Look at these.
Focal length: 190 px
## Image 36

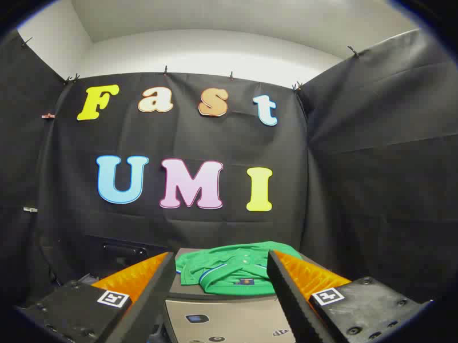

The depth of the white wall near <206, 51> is 1.31 m.
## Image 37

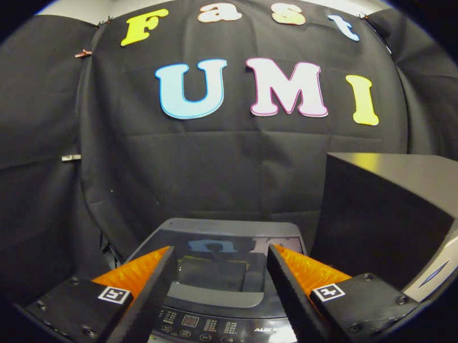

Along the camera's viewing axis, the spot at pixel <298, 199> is 0.78 m out.
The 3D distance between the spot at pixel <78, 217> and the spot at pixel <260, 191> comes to 0.93 m.
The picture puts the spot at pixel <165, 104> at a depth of 0.72 m.
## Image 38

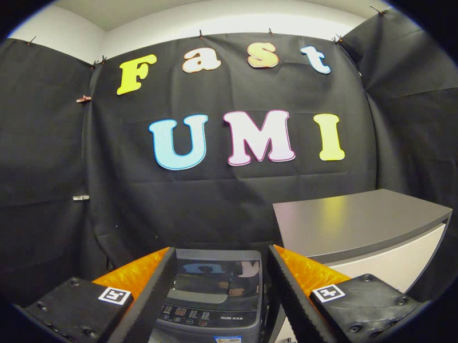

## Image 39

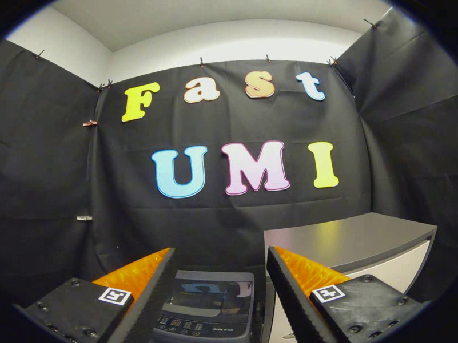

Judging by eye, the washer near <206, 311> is 0.30 m from the camera.
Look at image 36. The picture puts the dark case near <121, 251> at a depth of 0.53 m.
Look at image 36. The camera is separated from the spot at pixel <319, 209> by 0.97 m.
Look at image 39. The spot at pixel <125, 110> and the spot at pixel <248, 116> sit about 0.82 m from each other.
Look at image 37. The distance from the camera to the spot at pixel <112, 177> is 0.80 m.
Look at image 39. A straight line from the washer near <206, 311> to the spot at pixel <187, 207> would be 0.69 m long.
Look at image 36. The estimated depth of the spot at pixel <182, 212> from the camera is 0.96 m.
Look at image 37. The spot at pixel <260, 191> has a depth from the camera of 0.78 m.
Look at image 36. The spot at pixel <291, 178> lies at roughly 1.14 m from the camera.
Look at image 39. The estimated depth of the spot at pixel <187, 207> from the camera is 0.95 m.
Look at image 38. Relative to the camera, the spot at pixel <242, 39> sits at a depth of 0.92 m.
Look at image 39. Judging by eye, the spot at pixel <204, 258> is 0.90 m from the camera.
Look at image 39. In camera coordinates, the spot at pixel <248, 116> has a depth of 1.04 m.
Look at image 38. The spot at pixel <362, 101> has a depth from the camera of 0.86 m.
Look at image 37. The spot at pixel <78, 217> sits 0.71 m from the camera.
